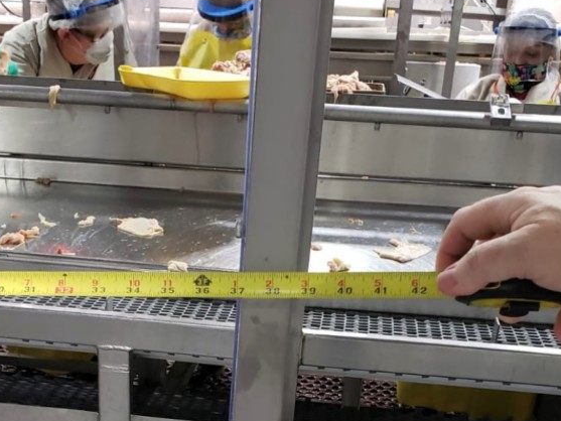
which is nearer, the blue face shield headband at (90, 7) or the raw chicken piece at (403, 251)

The raw chicken piece

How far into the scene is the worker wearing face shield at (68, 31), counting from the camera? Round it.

About 2.4 meters

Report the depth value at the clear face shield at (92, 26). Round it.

About 2.4 meters

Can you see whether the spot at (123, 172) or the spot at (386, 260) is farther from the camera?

The spot at (123, 172)

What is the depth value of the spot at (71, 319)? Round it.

About 1.2 meters

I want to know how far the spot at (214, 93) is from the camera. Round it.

About 1.5 meters

